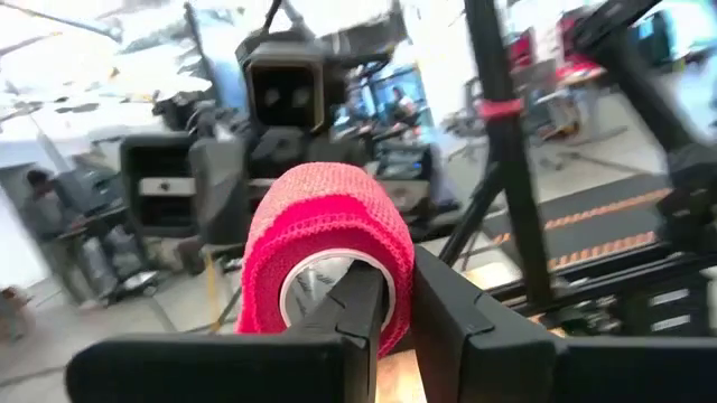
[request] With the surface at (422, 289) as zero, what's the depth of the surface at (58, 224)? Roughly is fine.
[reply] 3.3 metres
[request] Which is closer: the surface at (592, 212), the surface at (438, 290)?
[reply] the surface at (438, 290)
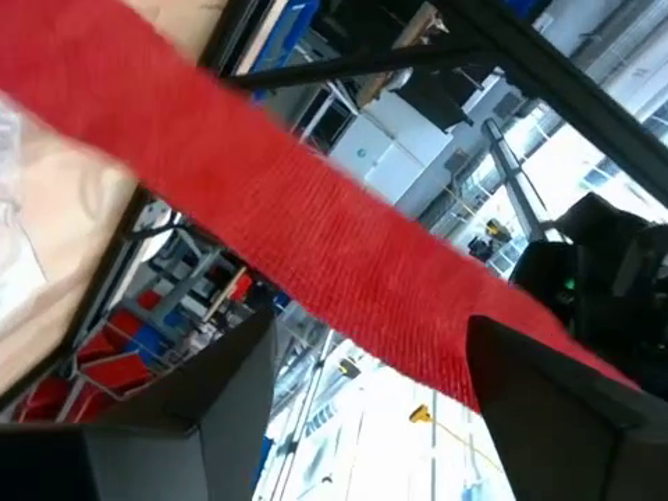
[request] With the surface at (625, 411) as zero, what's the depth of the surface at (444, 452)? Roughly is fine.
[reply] 3.5 metres
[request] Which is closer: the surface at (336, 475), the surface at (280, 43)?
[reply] the surface at (280, 43)
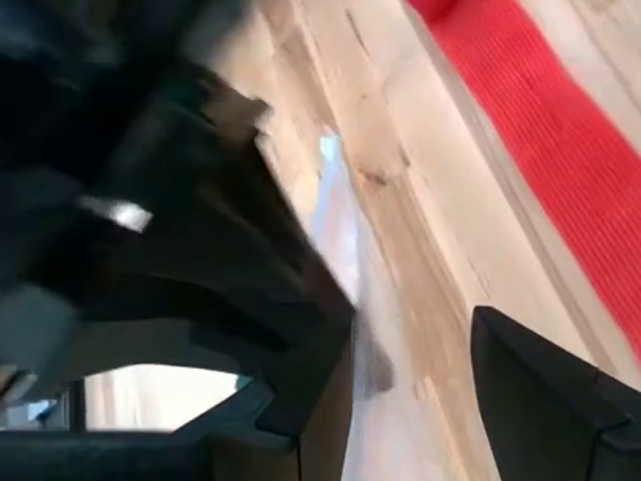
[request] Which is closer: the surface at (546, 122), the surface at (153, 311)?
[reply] the surface at (153, 311)
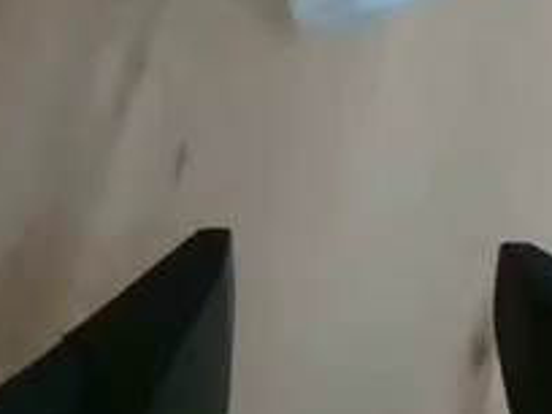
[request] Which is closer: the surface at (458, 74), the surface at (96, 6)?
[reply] the surface at (96, 6)
